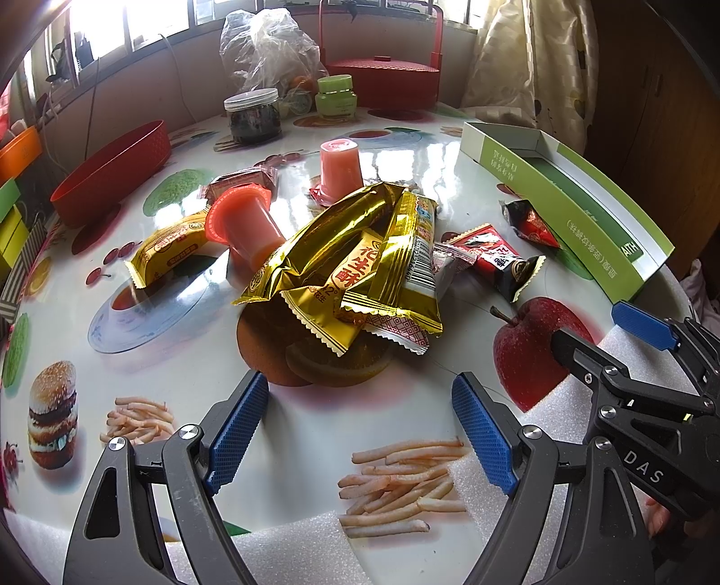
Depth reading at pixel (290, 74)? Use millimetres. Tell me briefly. 308 millimetres, roughly.
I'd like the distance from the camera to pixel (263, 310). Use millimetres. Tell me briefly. 141 millimetres from the camera.
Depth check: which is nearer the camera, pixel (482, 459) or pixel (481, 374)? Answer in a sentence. Pixel (482, 459) is closer to the camera.
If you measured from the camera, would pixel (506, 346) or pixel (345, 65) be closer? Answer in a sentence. Pretty sure it's pixel (506, 346).
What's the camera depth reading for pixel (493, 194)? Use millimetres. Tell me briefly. 212 millimetres.
